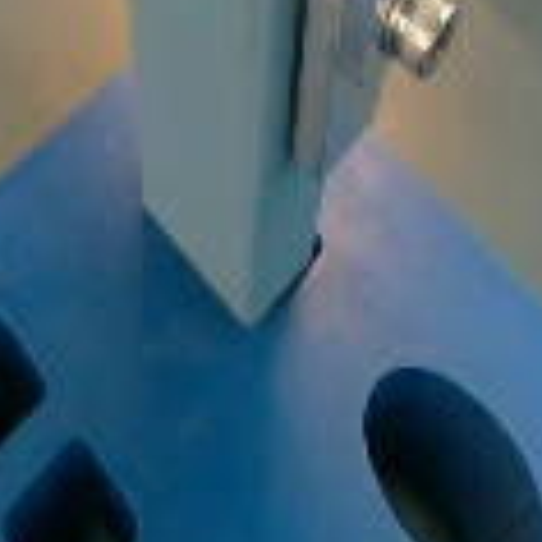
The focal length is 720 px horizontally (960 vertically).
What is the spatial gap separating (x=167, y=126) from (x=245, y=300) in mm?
36

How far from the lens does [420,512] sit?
8.23 inches

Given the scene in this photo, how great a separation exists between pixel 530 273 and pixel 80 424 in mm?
158

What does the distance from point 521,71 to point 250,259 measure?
17.0 cm

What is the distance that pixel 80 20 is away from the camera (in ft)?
0.877

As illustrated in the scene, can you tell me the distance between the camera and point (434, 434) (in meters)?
0.193

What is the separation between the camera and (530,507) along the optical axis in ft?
0.568

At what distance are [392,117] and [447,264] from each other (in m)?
0.088

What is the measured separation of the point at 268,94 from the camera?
0.125 meters

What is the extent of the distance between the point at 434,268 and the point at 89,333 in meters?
0.087

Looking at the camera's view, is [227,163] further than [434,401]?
No

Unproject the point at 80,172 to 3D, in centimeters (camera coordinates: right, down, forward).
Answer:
(-5.1, -2.0, 18.6)

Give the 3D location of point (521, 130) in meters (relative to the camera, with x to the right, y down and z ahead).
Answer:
(0.092, -0.039, 0.271)

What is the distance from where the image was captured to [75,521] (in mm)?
184

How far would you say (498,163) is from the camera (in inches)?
10.38

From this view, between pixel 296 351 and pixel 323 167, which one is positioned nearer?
pixel 323 167

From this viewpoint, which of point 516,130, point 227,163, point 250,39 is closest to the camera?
point 250,39

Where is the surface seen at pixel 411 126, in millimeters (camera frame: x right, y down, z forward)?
(51, -40, 266)

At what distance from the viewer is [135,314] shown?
0.172m

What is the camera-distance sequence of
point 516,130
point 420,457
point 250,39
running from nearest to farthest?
point 250,39 < point 420,457 < point 516,130

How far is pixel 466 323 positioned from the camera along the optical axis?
0.598 ft

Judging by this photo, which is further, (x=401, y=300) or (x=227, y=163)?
(x=401, y=300)

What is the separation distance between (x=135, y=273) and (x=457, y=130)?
0.142 meters
